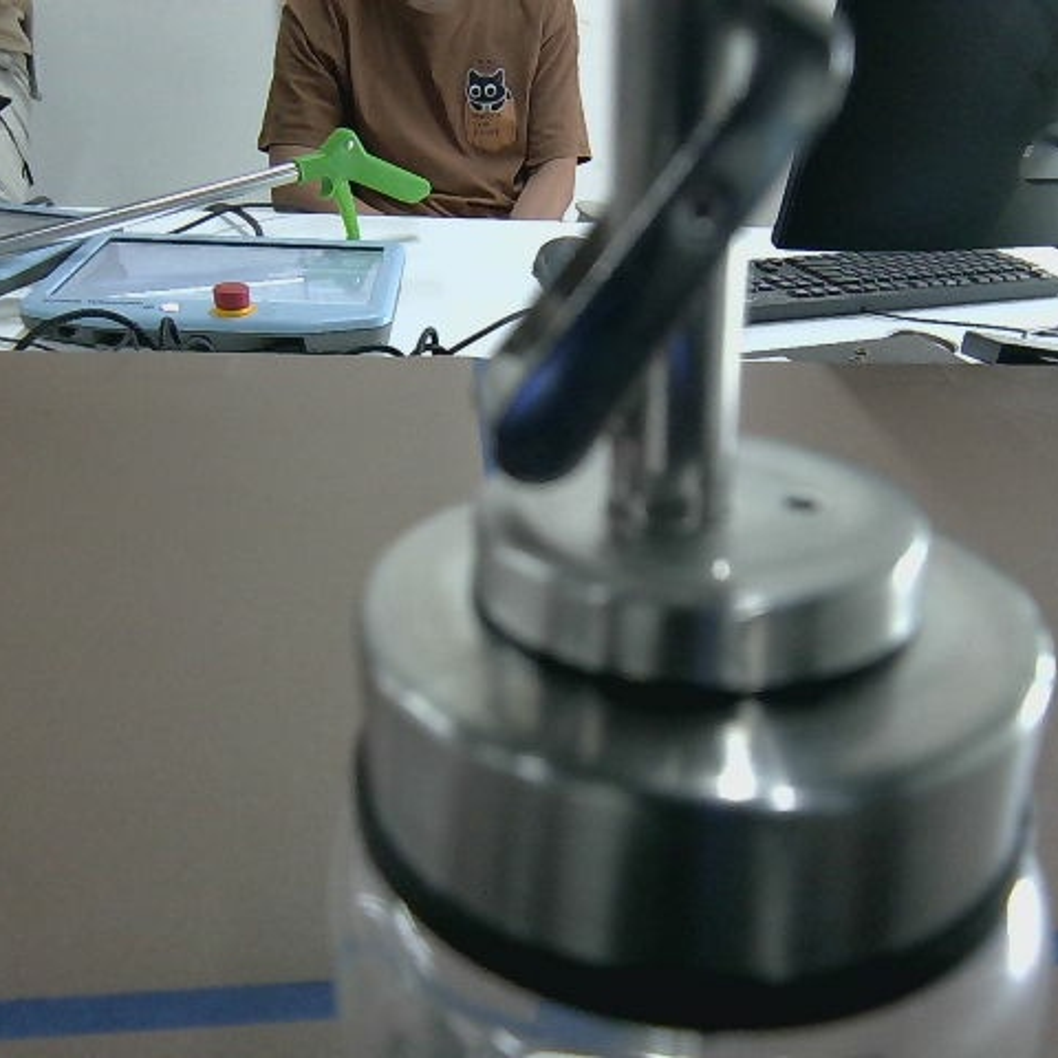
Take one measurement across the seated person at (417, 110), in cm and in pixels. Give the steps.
Actual span ≈ 48.6 cm
Opposite edges: (265, 110), (583, 110)
Apparent span = 583 − 265 = 318 px
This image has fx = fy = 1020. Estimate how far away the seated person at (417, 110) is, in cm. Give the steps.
Distance = focal length × actual span / apparent span = 1020 × 48.6 / 318 = 155.9 cm
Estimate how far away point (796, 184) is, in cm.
66.9
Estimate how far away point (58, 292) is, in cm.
83.7
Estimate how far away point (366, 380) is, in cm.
55.1
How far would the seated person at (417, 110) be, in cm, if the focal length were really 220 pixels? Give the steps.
Distance = focal length × actual span / apparent span = 220 × 48.6 / 318 = 33.6 cm
